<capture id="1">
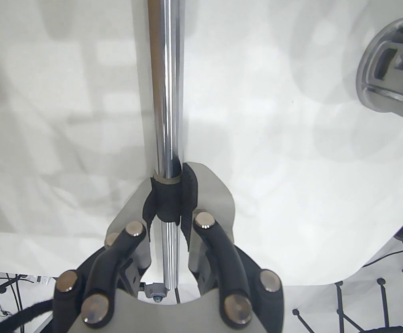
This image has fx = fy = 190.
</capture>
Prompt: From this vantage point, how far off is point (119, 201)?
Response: Roughly 5.3 inches from the viewpoint.

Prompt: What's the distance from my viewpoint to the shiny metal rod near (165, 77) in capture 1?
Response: 3.3 inches, roughly.

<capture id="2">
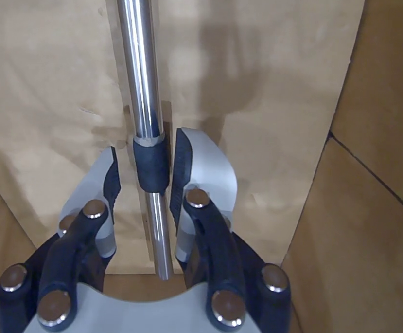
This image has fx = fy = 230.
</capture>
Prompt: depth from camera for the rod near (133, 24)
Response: Maybe 3.1 inches.

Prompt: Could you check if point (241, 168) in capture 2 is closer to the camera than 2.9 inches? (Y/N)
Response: N

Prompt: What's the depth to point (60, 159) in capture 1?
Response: Somewhere near 4.4 inches.

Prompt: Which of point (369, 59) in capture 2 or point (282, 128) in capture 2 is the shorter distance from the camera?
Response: The nearer one is point (369, 59) in capture 2.

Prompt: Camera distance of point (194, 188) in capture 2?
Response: Approximately 3.7 inches.

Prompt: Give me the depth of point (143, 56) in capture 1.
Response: 3.5 inches from the camera.

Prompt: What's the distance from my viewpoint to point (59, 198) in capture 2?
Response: 6.2 inches.

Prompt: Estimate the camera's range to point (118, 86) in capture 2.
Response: Approximately 4.5 inches.

